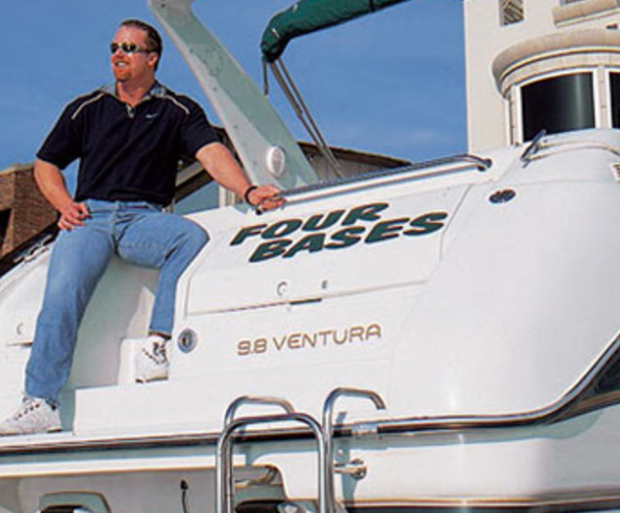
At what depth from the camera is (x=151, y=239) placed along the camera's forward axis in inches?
173

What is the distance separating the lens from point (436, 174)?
3976mm

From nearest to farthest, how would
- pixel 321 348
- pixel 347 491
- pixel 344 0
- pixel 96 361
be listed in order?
pixel 347 491, pixel 321 348, pixel 96 361, pixel 344 0

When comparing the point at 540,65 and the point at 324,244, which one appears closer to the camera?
the point at 324,244

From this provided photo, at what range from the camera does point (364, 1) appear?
5634 mm

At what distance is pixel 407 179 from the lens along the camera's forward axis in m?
4.04

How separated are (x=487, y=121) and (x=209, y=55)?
18.7 metres

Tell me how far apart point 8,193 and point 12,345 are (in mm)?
27457

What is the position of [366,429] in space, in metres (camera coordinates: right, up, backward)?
(0.14, -0.44, -2.97)

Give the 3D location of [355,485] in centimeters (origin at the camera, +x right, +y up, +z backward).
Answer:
(12, -59, -298)

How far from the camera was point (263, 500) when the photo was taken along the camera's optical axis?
332cm

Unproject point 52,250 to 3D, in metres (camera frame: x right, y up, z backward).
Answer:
(-0.96, 0.02, -4.40)

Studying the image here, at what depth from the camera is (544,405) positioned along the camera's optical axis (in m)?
2.88

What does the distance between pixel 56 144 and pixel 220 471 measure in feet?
6.76

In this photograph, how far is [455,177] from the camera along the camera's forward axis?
12.8 feet

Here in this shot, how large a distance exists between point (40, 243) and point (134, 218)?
0.65m

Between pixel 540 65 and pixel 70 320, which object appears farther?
pixel 540 65

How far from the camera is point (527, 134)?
18102 mm

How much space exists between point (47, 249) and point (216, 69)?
4.16 ft

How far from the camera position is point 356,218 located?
3935 mm

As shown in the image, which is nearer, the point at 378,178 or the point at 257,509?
the point at 257,509

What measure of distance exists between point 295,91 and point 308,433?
3.01 meters

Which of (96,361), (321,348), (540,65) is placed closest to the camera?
(321,348)
